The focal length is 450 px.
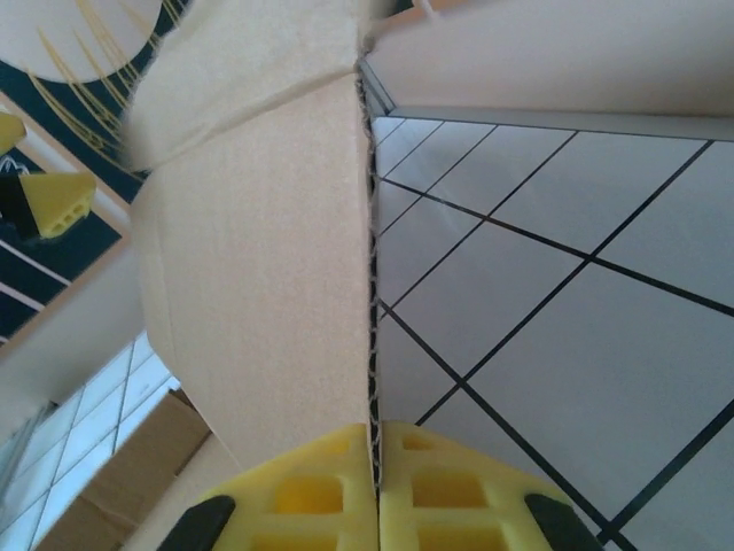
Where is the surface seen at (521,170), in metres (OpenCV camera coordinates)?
(0.121, -0.086, 0.353)

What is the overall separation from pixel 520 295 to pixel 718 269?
0.309 ft

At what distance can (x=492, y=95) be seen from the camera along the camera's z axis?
475mm

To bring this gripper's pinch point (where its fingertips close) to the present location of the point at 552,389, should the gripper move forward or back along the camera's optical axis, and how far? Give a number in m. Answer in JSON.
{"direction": "forward", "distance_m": 0.120}

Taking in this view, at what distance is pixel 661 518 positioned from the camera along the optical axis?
155mm

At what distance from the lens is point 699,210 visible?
0.229 metres

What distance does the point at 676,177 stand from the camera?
25.3cm

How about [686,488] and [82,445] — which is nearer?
[686,488]

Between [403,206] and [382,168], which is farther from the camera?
[382,168]

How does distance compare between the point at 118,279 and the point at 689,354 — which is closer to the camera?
the point at 689,354

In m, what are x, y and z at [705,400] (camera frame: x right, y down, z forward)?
(0.129, 0.046, 0.171)

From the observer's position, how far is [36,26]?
572 mm

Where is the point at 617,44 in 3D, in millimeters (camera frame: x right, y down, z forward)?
(172, -162, 308)

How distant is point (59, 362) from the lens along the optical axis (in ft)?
2.284

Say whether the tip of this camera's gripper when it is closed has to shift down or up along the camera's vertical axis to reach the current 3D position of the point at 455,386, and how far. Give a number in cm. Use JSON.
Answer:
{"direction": "down", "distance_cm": 2.4}

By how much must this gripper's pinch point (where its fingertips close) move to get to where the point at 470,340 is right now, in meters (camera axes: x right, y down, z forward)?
(0.059, 0.001, 0.172)

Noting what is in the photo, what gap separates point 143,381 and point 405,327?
15.06 inches

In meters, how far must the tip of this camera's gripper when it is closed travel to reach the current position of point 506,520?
0.040

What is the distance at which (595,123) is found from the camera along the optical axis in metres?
0.336

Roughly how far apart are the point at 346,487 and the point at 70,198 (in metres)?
0.424

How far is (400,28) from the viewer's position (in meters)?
0.536

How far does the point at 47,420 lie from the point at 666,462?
0.783 meters

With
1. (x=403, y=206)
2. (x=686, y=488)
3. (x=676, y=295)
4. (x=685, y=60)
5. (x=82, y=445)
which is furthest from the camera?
(x=82, y=445)

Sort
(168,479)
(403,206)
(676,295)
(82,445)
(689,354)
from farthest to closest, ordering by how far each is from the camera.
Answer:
(82,445) → (403,206) → (168,479) → (676,295) → (689,354)

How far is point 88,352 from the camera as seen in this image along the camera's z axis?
0.705 m

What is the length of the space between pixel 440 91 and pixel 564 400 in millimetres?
458

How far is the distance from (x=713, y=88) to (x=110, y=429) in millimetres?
615
